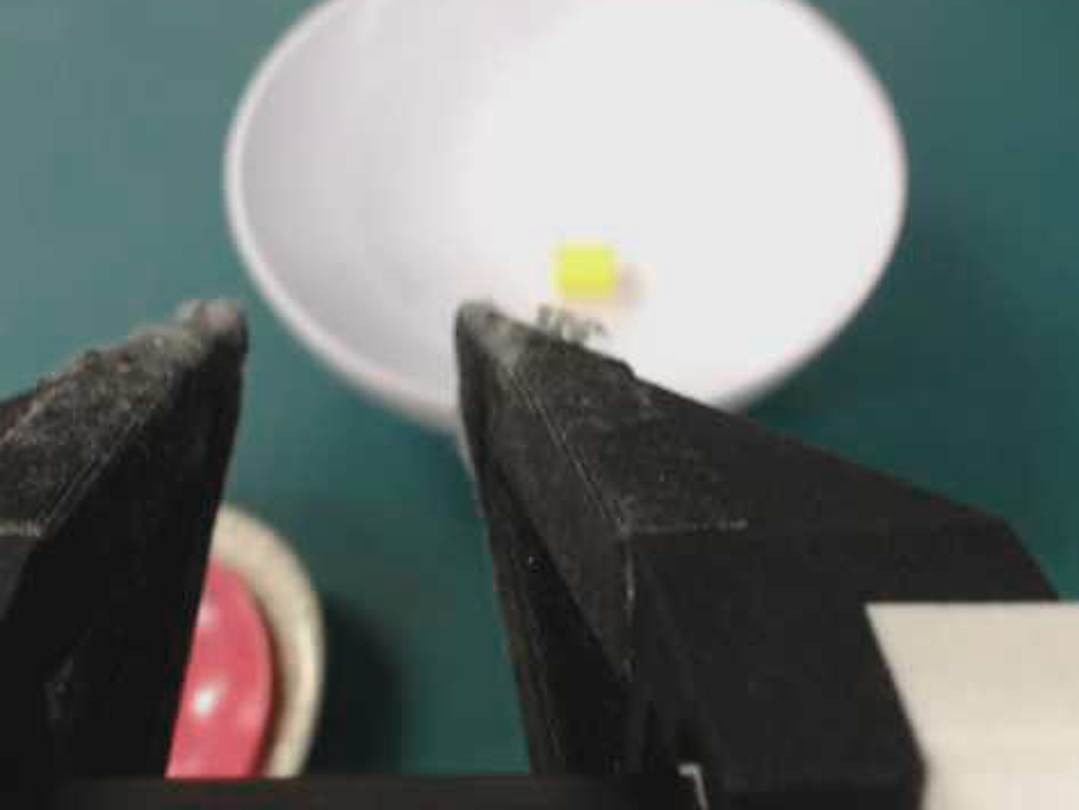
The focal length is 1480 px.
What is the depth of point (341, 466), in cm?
36.2
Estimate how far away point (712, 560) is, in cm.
8.7
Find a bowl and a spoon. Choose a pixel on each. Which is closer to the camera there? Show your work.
Bowl: at (569, 60), depth ≈ 40.4 cm
Spoon: at (222, 683), depth ≈ 30.5 cm
Compare the depths: 30.5 < 40.4
Closer to the camera: spoon
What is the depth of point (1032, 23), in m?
0.448
